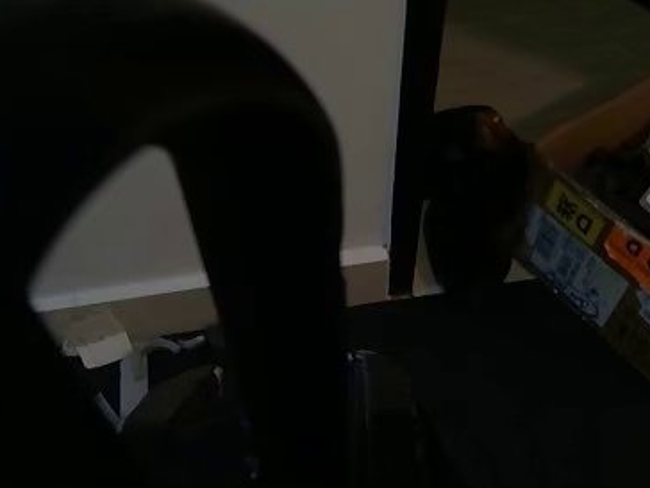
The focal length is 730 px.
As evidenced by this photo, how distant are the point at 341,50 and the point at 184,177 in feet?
1.86

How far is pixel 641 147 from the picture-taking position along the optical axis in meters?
0.87

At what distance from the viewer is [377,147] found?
699 millimetres

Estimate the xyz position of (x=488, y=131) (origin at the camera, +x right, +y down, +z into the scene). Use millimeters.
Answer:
(204, -141, 904)

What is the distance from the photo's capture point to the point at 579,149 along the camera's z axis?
0.83 metres

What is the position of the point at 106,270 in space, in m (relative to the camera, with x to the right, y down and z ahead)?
(-0.227, 0.028, 0.758)

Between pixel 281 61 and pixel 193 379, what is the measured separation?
0.05 m

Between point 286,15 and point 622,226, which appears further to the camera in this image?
point 622,226

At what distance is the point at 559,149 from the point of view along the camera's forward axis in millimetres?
799

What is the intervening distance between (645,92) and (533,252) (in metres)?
0.23

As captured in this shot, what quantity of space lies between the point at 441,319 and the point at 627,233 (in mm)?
237

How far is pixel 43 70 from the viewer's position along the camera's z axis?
1.97 inches

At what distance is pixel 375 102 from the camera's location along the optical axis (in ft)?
2.17

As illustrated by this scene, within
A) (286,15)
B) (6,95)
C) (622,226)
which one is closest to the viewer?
(6,95)

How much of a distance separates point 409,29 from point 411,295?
14.35 inches

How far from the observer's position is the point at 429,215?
862 mm

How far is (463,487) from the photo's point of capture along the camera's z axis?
0.07 metres

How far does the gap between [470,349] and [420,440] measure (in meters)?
0.77

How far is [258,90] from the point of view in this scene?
0.201 ft

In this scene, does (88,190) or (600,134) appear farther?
(600,134)

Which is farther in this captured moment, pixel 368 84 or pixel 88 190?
pixel 368 84

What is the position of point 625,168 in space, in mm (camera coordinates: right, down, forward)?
(343, -86, 815)

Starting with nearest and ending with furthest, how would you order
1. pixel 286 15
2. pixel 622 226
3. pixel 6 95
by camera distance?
pixel 6 95 → pixel 286 15 → pixel 622 226
